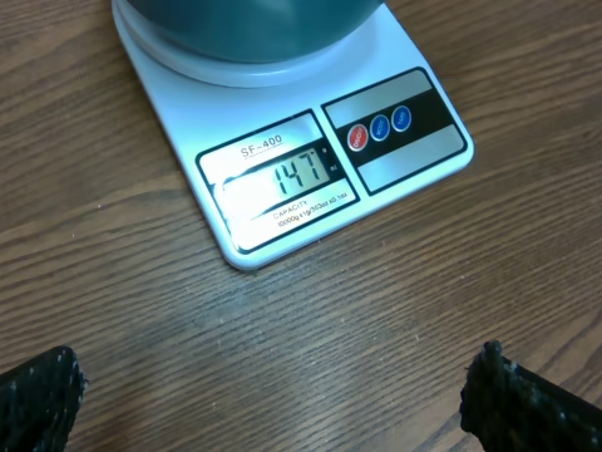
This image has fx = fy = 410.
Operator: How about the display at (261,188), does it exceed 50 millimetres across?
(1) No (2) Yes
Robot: (1) No
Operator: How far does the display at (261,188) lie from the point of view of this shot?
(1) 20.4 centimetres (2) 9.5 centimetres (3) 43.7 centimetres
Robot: (1) 20.4 centimetres
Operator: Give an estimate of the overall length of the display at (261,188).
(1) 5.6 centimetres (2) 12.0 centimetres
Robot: (1) 5.6 centimetres
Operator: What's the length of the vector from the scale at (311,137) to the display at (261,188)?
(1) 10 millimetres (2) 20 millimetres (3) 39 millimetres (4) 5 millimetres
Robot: (3) 39 millimetres
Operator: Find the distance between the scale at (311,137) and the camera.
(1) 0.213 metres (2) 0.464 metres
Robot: (1) 0.213 metres
